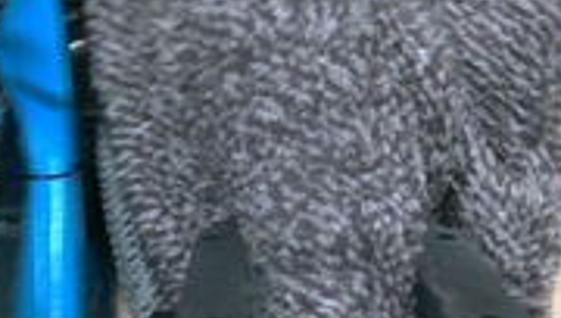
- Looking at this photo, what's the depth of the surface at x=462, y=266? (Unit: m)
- approximately 0.075 m
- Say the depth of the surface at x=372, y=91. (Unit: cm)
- approximately 8.6 cm
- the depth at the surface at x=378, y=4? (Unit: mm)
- approximately 92 mm
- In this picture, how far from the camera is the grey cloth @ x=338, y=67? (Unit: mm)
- approximately 88 mm
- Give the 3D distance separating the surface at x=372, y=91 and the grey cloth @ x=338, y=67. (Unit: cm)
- approximately 0.5 cm
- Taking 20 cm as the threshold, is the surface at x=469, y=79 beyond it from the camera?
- no
